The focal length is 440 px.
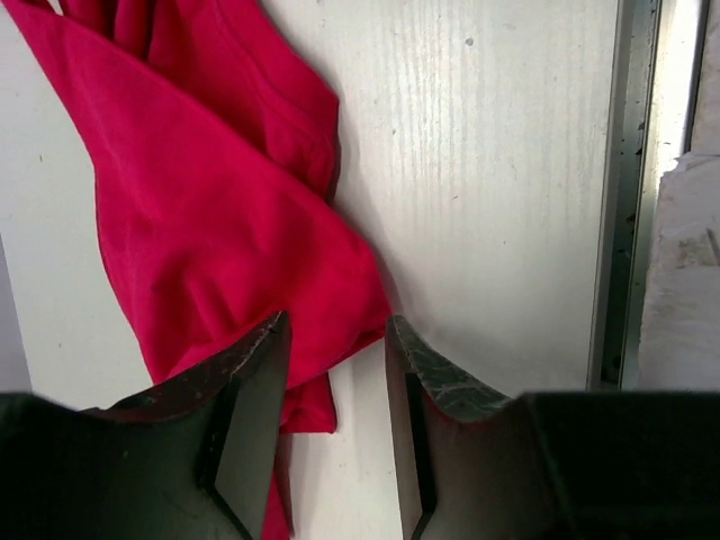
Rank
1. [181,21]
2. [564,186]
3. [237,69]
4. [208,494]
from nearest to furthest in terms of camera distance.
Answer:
[208,494], [564,186], [237,69], [181,21]

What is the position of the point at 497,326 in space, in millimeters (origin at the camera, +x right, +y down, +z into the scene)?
(49, 18, 149)

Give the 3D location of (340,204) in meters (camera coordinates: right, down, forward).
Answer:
(-0.005, -0.029, 0.183)

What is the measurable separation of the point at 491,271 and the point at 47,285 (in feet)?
1.65

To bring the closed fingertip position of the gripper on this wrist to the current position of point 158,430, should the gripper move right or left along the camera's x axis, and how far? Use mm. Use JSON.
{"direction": "left", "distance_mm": 18}

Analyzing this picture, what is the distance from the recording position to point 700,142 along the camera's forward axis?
103 millimetres

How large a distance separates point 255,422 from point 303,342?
8.9 cm

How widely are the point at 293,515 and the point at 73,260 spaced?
0.32m

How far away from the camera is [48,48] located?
23.1 centimetres

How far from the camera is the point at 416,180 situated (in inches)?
6.23

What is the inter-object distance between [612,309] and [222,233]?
0.14m

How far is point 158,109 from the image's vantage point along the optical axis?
0.20 m

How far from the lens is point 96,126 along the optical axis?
23.3 centimetres

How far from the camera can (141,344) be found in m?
0.21

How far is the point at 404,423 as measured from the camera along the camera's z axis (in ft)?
0.29

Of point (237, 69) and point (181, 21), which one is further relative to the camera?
point (181, 21)

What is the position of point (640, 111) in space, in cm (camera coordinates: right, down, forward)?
(7.4, -4.2, 11.2)

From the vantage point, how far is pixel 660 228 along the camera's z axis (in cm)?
11.1

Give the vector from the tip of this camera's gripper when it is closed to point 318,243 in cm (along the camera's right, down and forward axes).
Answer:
(-0.8, -2.9, 2.7)

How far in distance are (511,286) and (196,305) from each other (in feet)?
0.44

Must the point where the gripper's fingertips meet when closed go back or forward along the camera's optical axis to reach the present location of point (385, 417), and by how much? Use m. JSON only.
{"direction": "forward", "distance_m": 0.041}

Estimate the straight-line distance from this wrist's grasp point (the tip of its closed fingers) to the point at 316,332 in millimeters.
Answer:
37

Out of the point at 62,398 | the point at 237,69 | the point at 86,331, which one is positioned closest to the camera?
the point at 237,69

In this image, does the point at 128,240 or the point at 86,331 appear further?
the point at 86,331

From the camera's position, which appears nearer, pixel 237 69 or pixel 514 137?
pixel 514 137

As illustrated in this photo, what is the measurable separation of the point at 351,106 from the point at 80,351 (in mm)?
417

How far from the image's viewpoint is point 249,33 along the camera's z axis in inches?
7.36
